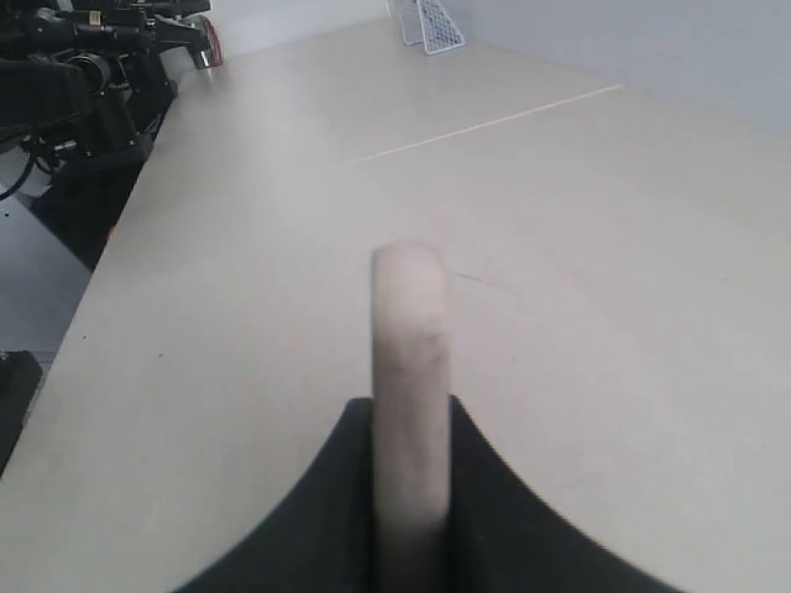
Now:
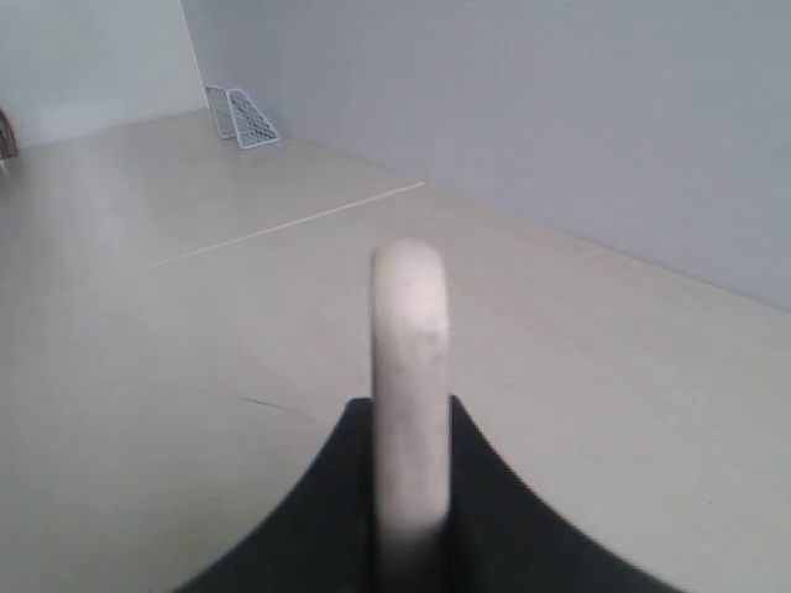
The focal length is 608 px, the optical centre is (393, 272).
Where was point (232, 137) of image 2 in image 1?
[418, 43]
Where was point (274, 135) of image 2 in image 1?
[460, 39]
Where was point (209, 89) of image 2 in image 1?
out of view
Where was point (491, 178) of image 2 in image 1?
[705, 77]
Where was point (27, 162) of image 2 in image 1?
[231, 70]
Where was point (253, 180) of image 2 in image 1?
[442, 85]
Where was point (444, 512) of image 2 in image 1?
moved
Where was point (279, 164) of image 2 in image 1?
[467, 69]
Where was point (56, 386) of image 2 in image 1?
[293, 253]
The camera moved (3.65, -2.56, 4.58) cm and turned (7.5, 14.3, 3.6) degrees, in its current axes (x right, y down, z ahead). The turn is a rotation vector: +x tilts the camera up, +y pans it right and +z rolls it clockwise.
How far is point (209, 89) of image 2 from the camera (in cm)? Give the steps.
Same point in image 1: out of view, so can't triangulate
Estimated depth ≈ 143.6 cm
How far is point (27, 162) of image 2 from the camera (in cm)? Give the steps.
Same point in image 1: (231, 70)
Lens distortion: small
With the camera's turn undone = (231, 70) rotated by (-7.5, -14.3, -3.6) degrees = (51, 155)
Disparity in x = 51 - 27 = 24 px
Pixels from centre = 51 - 393 = -342 px
Depth = (focal length * move right - pixels from centre * move ahead) / disparity = (608 * 3.65 - (-342) * 4.58) / 24 = (2219.2 - (-1566.36)) / 24 = 3785.56 / 24 = 157.7 cm
